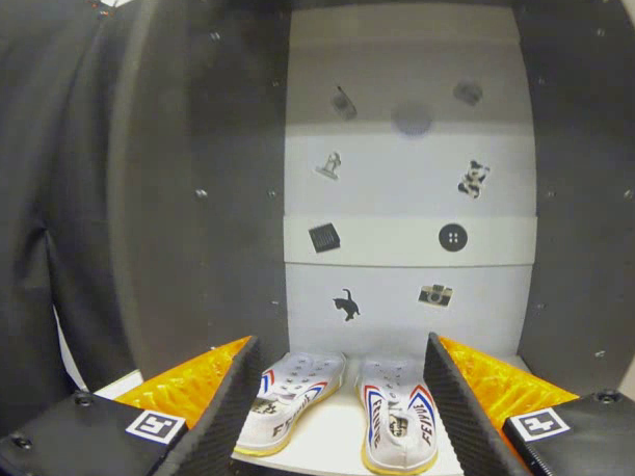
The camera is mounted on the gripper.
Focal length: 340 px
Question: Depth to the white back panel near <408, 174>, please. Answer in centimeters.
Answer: 41.4 centimeters

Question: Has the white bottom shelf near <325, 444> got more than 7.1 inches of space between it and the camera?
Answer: yes

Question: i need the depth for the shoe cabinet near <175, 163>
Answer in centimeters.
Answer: 22.7 centimeters

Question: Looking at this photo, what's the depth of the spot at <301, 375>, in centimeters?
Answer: 35.3 centimeters

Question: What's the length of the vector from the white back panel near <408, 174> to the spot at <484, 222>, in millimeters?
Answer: 123 millimeters

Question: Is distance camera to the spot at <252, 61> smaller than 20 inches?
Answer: yes

